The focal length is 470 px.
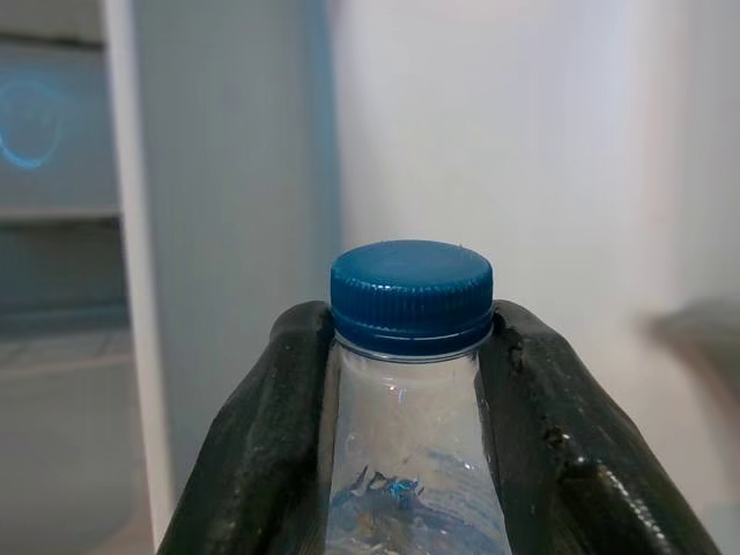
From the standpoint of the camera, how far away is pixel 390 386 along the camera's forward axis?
0.266ft

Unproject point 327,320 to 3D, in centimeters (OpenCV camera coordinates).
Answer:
(-0.8, 0.9, 8.7)

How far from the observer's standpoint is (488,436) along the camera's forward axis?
87 millimetres

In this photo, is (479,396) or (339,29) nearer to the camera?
(479,396)

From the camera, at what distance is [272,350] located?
2.99 inches

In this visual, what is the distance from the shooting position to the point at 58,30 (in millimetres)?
276

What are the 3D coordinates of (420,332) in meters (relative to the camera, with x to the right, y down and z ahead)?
(0.008, 0.010, 0.075)

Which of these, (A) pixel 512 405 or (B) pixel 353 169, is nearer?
(A) pixel 512 405

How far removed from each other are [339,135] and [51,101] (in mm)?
229

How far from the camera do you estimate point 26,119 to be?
0.28m

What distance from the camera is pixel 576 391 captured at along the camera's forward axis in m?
0.07

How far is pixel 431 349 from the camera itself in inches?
3.00

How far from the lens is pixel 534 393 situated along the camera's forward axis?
0.07 metres

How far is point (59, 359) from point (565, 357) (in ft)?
1.25

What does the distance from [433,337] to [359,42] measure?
0.368ft

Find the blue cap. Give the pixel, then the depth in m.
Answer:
[412, 296], 0.074 m
